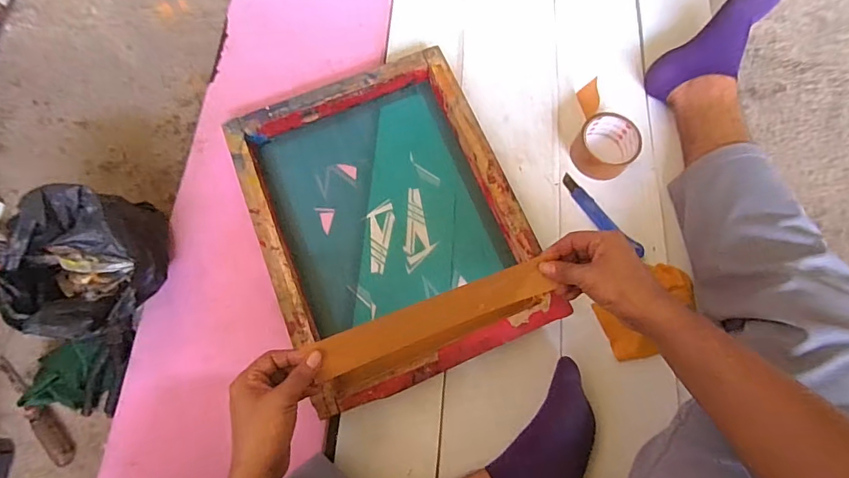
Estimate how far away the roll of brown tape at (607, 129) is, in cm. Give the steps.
Opposite edges: (577, 91), (634, 161)
Real size ≈ 14.1 cm
Apparent size = √((634 - 577)² + (161 - 91)²) = 90 px
Focal length ≈ 460 px
Depth = focal length · real size / apparent size = 460 · 14.1 / 90 = 72.1 cm
